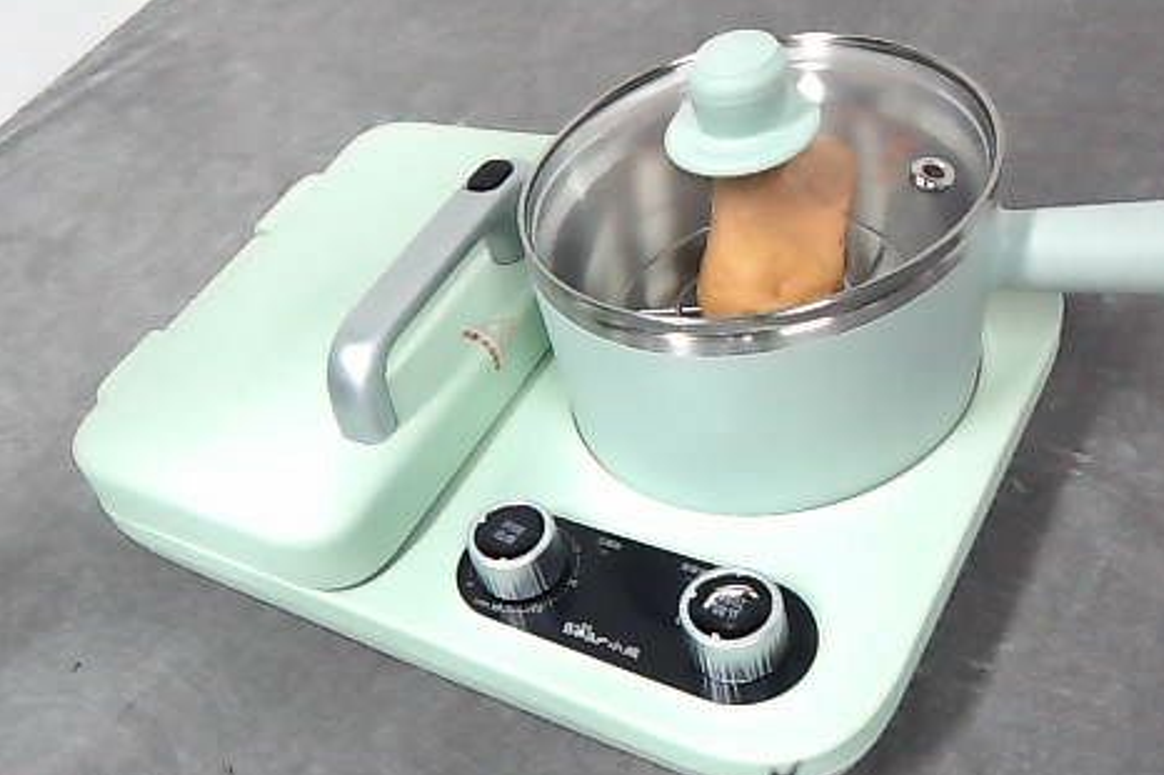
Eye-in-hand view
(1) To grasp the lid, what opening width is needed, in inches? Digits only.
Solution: 4.0
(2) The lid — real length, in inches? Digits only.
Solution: 6.0
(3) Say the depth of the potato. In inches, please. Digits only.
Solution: 14.7
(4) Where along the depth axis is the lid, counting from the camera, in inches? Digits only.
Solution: 14.1
